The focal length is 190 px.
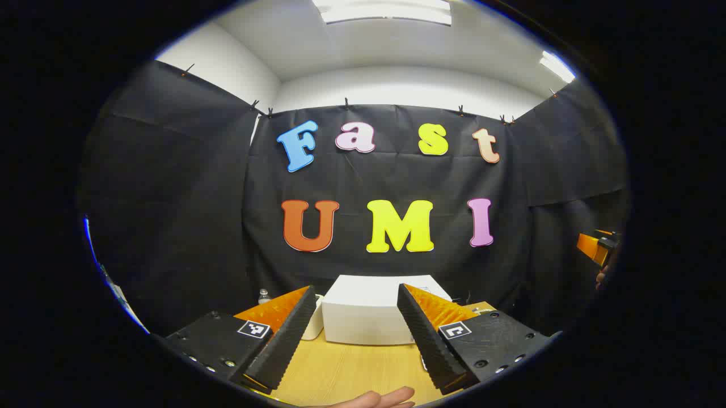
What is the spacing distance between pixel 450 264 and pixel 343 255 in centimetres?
53.4

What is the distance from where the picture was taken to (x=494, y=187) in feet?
2.700

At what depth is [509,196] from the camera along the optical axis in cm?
81.0

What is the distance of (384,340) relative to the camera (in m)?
0.422

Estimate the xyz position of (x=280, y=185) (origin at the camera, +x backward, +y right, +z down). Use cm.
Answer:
(-91.8, -43.7, -13.1)

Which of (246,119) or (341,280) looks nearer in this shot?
(341,280)

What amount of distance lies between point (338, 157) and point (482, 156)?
842 millimetres

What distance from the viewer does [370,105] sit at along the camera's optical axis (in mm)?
957

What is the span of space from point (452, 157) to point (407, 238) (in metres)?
0.568

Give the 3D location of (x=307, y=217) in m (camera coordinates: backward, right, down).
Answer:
(-0.876, -0.266, 0.067)

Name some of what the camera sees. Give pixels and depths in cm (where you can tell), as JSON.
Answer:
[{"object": "bottle", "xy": [264, 296], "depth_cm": 51.3}, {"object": "white vessel", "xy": [315, 323], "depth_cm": 46.8}, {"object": "white microwave", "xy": [368, 311], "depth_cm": 43.3}, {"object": "wooden table", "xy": [340, 368]}]

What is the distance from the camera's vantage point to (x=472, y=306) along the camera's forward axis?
66.4 centimetres

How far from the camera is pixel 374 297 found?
19.39 inches

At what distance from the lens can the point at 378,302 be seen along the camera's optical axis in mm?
458

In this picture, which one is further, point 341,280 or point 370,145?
point 370,145

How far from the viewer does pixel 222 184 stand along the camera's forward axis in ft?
2.477

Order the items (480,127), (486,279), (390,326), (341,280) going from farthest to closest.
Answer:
(480,127), (486,279), (341,280), (390,326)

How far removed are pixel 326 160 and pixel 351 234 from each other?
456 mm
